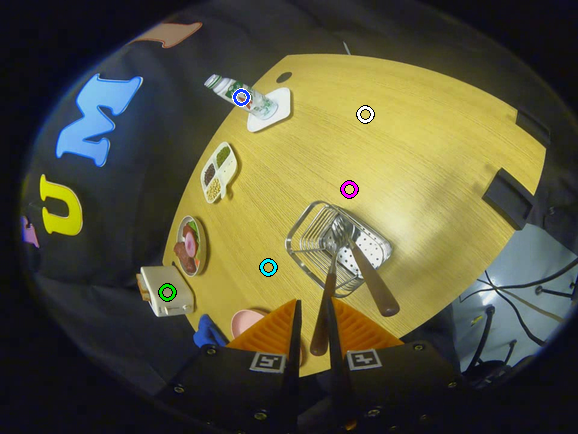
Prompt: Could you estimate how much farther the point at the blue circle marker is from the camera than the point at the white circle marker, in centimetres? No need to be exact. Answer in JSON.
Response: {"estimate_cm": 9}

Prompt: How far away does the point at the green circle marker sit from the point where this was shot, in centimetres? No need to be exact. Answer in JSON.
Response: {"estimate_cm": 50}

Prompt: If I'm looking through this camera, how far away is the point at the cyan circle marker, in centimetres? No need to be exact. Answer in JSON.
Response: {"estimate_cm": 37}

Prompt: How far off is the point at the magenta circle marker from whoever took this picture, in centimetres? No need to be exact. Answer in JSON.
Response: {"estimate_cm": 30}

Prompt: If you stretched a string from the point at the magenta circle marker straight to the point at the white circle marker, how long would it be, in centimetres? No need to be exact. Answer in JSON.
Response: {"estimate_cm": 18}

